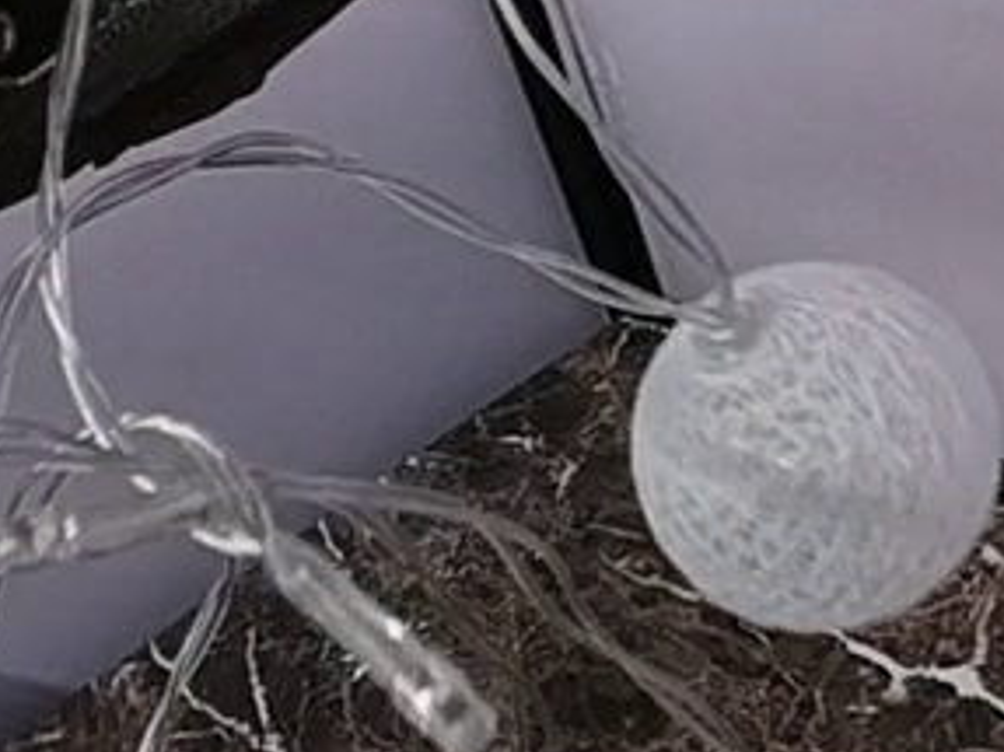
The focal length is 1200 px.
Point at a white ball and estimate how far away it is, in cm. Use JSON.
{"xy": [816, 452], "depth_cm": 14.7}
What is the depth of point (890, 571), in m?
0.151
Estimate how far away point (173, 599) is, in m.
0.672
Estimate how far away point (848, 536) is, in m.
0.149
